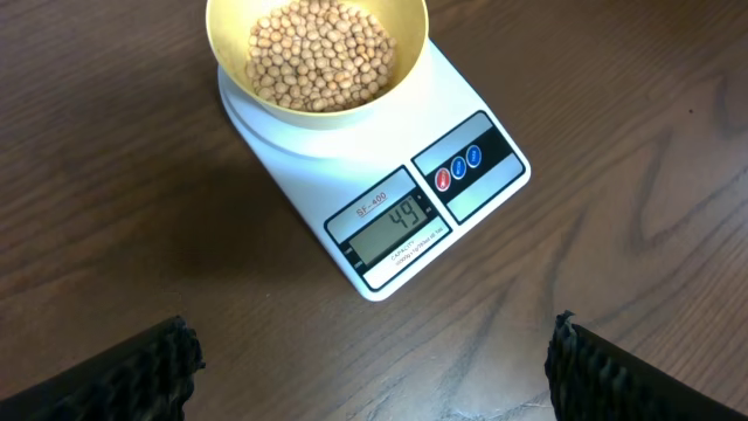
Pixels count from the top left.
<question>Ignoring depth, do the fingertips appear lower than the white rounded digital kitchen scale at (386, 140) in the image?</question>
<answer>yes</answer>
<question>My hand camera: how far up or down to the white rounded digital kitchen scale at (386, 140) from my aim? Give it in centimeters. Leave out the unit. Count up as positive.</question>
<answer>0.4</answer>
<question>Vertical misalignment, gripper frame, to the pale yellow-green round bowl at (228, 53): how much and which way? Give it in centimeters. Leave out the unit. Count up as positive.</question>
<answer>5.9</answer>
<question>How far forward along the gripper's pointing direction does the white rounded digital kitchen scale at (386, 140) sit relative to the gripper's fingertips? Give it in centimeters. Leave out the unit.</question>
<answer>17.5</answer>
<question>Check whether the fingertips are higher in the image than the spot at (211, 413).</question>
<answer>yes</answer>
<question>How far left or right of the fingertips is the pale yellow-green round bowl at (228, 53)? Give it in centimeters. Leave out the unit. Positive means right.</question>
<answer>-8.0</answer>
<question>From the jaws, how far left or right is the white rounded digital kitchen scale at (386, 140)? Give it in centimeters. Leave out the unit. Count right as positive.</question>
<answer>0.6</answer>
